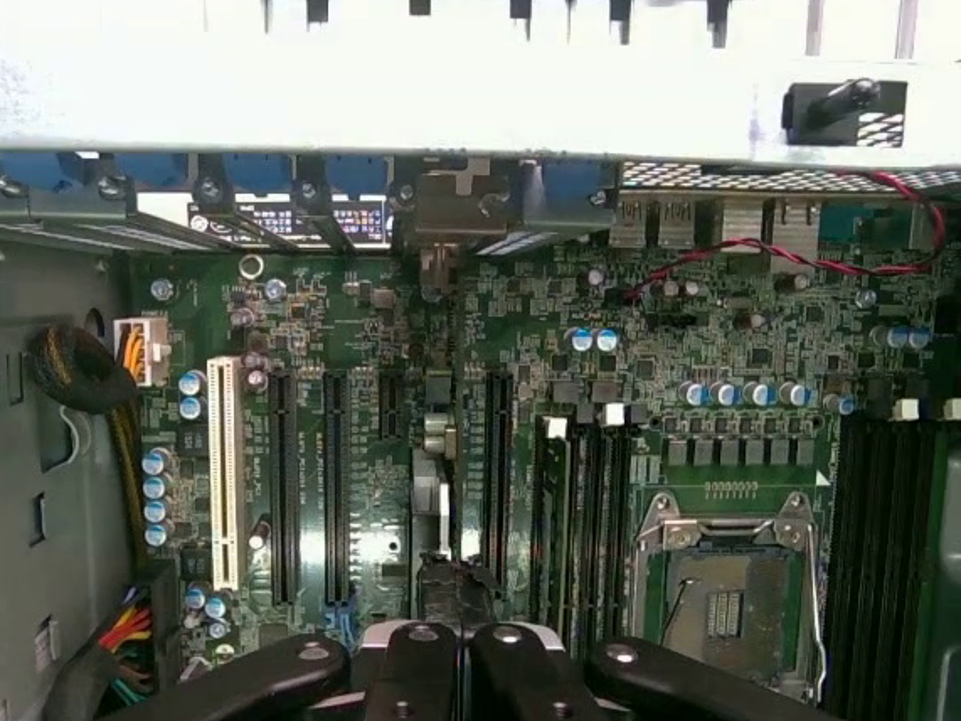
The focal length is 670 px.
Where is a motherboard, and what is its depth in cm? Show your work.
Pixel: (621, 452)
Opposite edges: (145, 449), (837, 472)
Span in pixels = sqrt((837 - 145)^2 + (472 - 449)^2) = 692 px
True span ≈ 27.3 cm
Distance from the camera = focal length * true span / span in pixels = 670 * 27.3 / 692 = 26.4 cm
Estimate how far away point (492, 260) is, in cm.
25.0
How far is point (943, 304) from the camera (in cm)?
26.0
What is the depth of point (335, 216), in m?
0.147
